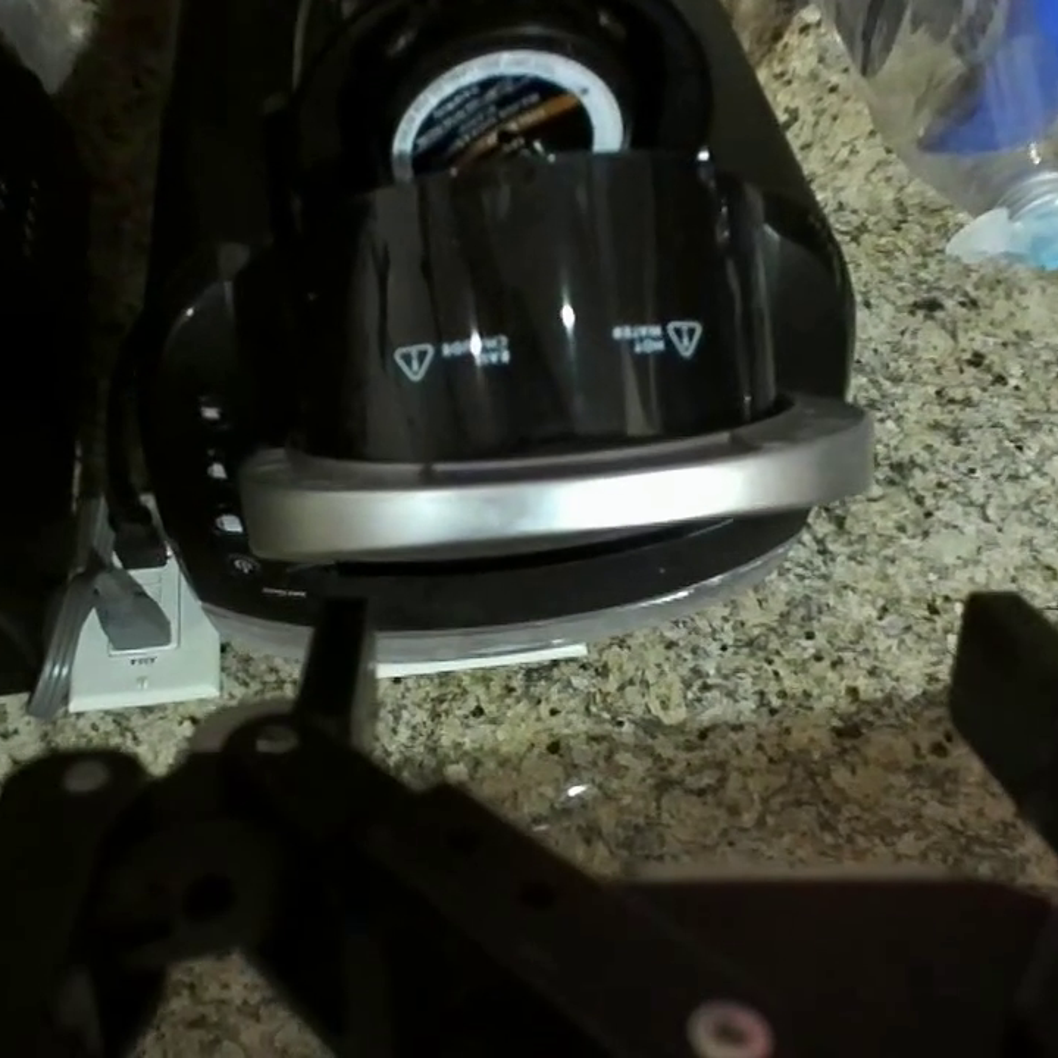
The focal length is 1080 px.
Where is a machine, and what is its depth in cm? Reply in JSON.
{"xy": [485, 420], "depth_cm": 19.6}
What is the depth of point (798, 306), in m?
0.275
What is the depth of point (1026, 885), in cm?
46.9
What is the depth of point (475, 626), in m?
0.348
